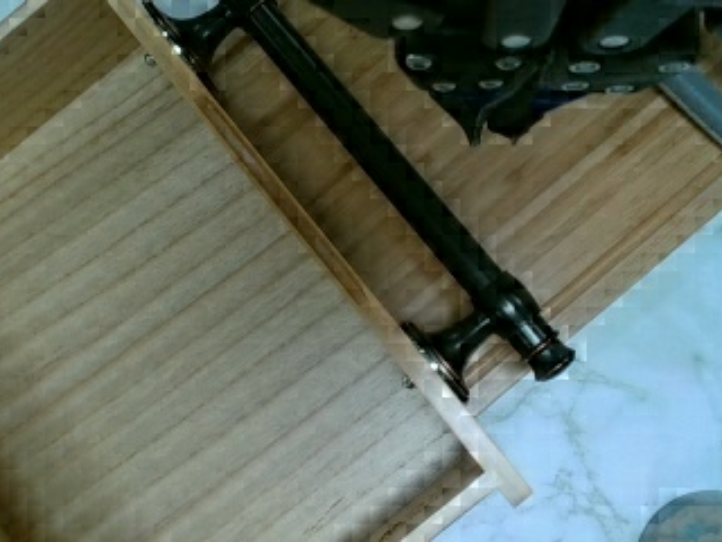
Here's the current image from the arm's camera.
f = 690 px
[request] How far does the spot at (x=64, y=328) lie from the point of view of this shot? I need it in centimeters. Roughly is fine. Reply in plain English.
[reply] From the viewpoint of this photo, the spot at (x=64, y=328) is 44 centimeters away.
[request] Depth of the spot at (x=165, y=238) from the viewer? I need it in centimeters. Roughly is fine. Reply in plain English.
[reply] The distance between the lens and the spot at (x=165, y=238) is 44 centimeters.
[request] How far away does the spot at (x=224, y=464) sit from the point where this was shot? I need it in centimeters. Roughly is fine. Reply in plain English.
[reply] The spot at (x=224, y=464) has a depth from the camera of 42 centimeters.
[request] Estimate the true distance between the spot at (x=544, y=159) and the spot at (x=601, y=190). I need it in centimeters. Roughly is fine. Reply in plain English.
[reply] The Euclidean distance from the spot at (x=544, y=159) to the spot at (x=601, y=190) measures 4 centimeters.
[request] How far into the scene is the spot at (x=41, y=292), counting from the camera? I need it in centimeters. Roughly is fine. Reply in plain English.
[reply] The distance from the camera to the spot at (x=41, y=292) is 44 centimeters.
[request] How far away does the spot at (x=680, y=382) sit from the point where this was shot? I need it in centimeters. Roughly is fine. Reply in plain English.
[reply] From where the picture was taken, the spot at (x=680, y=382) is about 42 centimeters away.
[request] Work out how far the spot at (x=601, y=190) is from the camera's viewpoint. I need it in centimeters. Roughly is fine. Reply in plain English.
[reply] Along the camera's viewing axis, the spot at (x=601, y=190) is 42 centimeters out.
